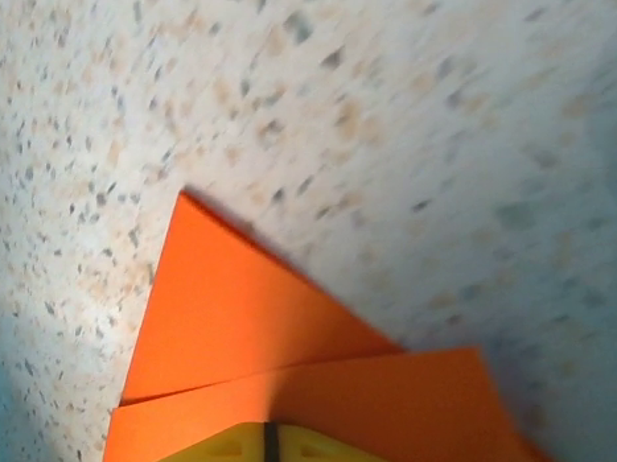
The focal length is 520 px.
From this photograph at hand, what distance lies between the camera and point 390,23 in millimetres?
69

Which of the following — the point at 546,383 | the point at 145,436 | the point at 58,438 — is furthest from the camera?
the point at 58,438

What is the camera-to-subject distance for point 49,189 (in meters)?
0.120

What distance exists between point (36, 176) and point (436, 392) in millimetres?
104

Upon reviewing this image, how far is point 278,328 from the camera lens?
0.287 ft

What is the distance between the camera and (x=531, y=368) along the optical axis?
0.067m

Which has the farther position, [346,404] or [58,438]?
[58,438]

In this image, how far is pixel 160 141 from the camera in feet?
0.316

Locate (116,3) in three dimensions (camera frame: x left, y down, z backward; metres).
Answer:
(0.036, -0.043, -0.096)

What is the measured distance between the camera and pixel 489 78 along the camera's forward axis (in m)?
0.064

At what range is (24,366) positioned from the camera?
14.3 centimetres

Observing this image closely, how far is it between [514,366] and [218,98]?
0.061 m

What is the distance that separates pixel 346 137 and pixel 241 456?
49 millimetres

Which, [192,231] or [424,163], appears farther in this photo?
[192,231]

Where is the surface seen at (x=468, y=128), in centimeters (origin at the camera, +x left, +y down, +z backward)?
(-2.0, -1.3, -6.6)

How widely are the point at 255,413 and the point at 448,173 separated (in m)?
0.055

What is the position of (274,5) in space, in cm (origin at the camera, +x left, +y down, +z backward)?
(0.5, -3.3, -7.8)

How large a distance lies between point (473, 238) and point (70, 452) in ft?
0.420

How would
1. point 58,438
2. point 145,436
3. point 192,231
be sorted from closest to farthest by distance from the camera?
point 192,231 → point 145,436 → point 58,438

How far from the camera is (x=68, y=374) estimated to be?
13.0cm

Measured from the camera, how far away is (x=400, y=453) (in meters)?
0.077

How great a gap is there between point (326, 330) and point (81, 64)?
0.075 metres

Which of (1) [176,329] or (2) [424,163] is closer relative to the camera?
(2) [424,163]
